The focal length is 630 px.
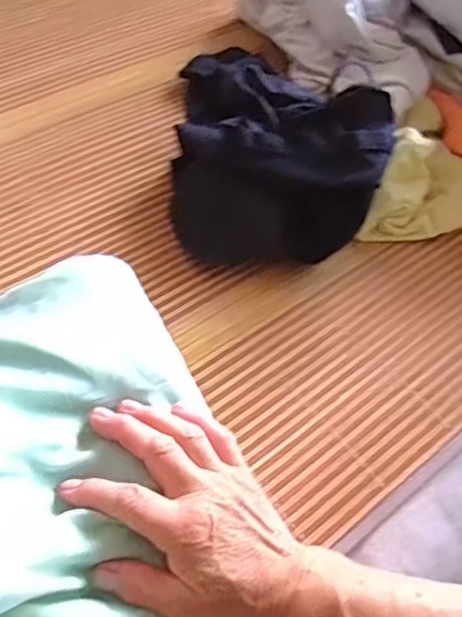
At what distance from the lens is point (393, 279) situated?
50.2cm

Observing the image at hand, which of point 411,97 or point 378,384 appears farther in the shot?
point 411,97

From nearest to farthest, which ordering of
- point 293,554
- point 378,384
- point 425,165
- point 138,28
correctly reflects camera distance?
point 293,554 → point 378,384 → point 425,165 → point 138,28

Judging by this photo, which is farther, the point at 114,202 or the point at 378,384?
the point at 114,202

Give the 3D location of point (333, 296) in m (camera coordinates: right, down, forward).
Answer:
(0.082, -0.009, 0.494)

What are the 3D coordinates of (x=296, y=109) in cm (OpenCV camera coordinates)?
(5.4, -15.9, 50.2)

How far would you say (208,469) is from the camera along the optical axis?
1.206 ft

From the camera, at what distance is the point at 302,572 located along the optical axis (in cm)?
34.0

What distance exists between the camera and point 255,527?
1.166 ft

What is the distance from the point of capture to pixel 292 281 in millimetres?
502

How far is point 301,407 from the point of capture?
1.461ft

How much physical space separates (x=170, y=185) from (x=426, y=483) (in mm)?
325

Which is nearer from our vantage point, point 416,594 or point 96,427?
point 416,594

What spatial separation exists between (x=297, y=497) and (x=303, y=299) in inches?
6.16

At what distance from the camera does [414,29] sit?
61.2cm

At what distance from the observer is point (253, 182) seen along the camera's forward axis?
494 millimetres

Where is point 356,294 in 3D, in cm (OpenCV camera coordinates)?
(10.1, -1.1, 49.5)

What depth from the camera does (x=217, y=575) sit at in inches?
13.05

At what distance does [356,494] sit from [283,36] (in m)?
0.49

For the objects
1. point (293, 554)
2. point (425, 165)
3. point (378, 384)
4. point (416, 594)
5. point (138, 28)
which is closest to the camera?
point (416, 594)

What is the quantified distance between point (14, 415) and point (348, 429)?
0.21 meters

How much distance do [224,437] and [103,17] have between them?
0.56m

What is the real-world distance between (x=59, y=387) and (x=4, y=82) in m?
0.40
